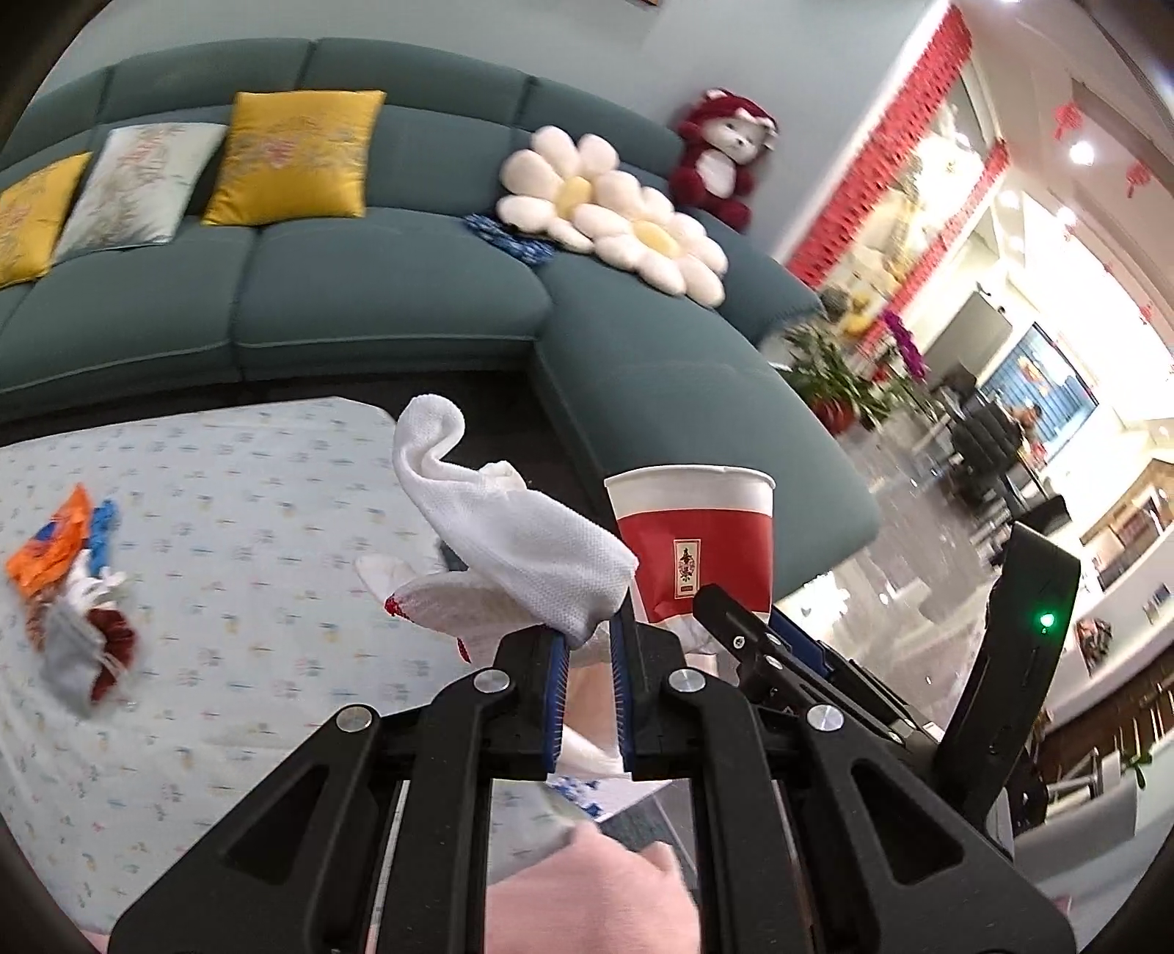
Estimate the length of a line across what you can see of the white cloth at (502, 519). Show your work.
Physical size ≈ 2.6 cm
Edge pixels: (466, 563), (528, 488)
Apparent size = √((528 - 466)² + (563 - 488)²) = 97 px
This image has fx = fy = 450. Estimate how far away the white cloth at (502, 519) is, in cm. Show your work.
Distance from the camera = focal length · physical size / apparent size = 450 · 2.6 / 97 = 12.1 cm
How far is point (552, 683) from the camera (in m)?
0.084
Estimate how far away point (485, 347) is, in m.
0.958
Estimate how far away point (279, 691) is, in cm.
27.6
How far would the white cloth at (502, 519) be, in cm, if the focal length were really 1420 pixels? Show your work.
Distance from the camera = focal length · physical size / apparent size = 1420 · 2.6 / 97 = 38.1 cm
